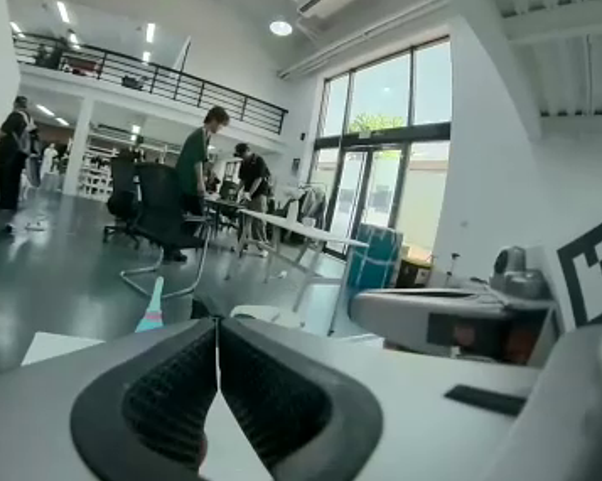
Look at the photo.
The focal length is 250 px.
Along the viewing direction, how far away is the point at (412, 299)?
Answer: 17.9 centimetres.
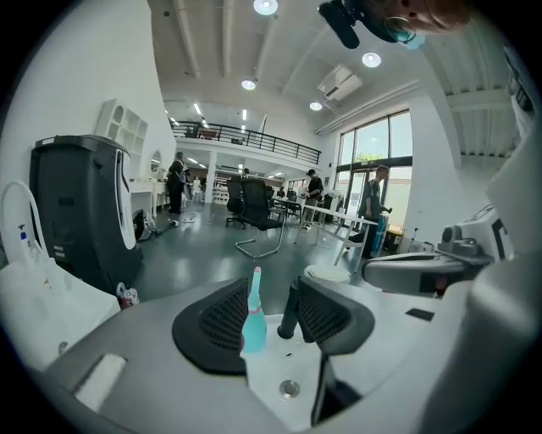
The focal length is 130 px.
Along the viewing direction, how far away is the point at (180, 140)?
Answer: 412.5 centimetres.
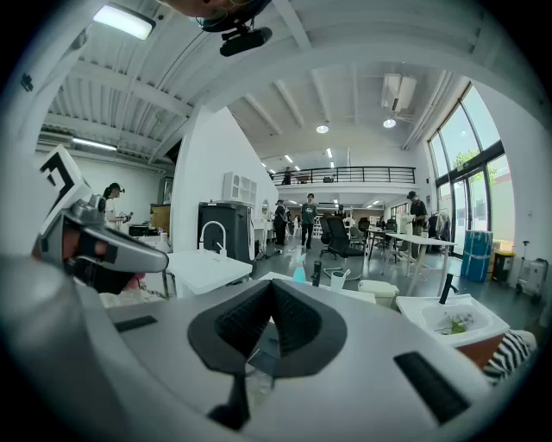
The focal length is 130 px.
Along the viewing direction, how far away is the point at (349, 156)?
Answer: 538.4 centimetres.
